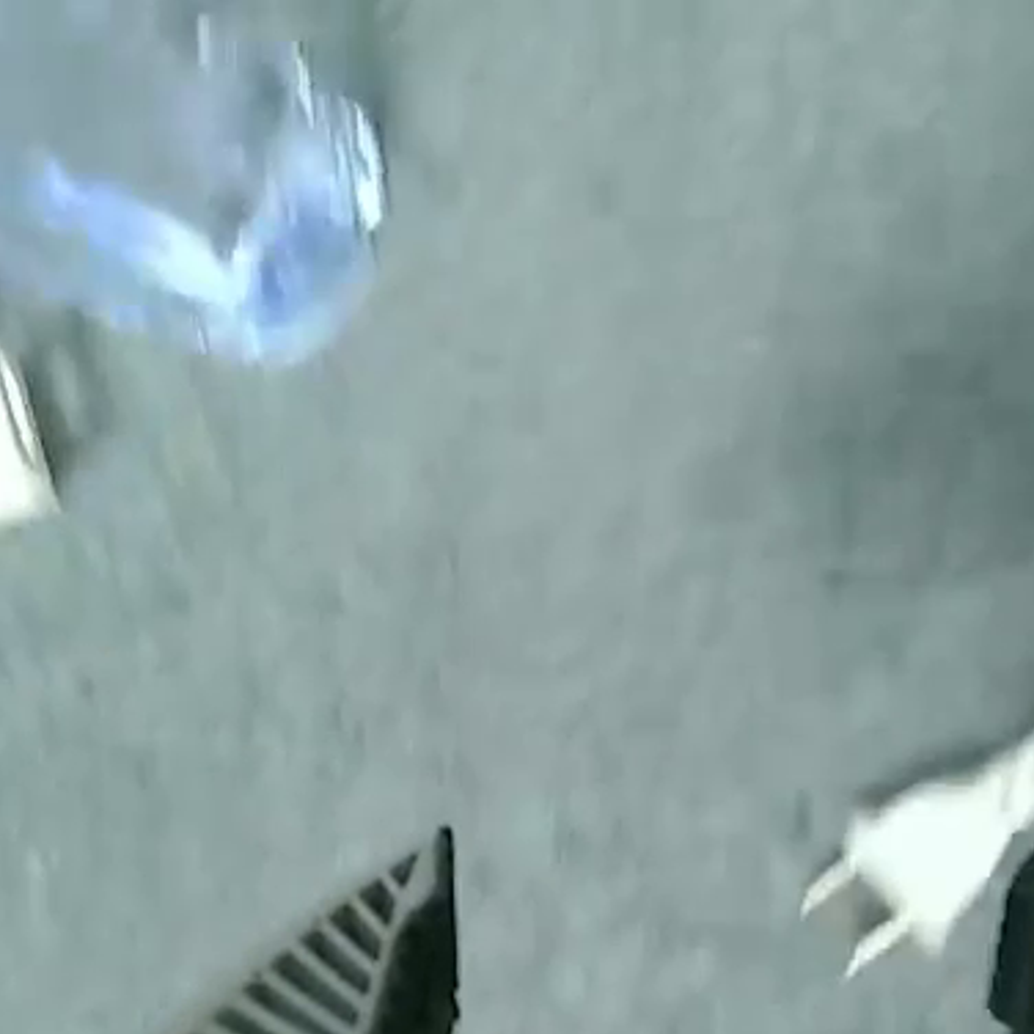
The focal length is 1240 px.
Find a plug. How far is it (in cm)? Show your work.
Location: (919, 856)
Edges: (898, 794), (990, 873)
Span in pixels = sqrt((990 - 898)^2 + (873 - 794)^2) = 121 px
True span: about 2.0 cm
Depth = focal length * true span / span in pixels = 1240 * 2.0 / 121 = 20.5 cm
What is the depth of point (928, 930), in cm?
21.6
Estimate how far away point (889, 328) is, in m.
0.211
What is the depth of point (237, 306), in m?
0.265
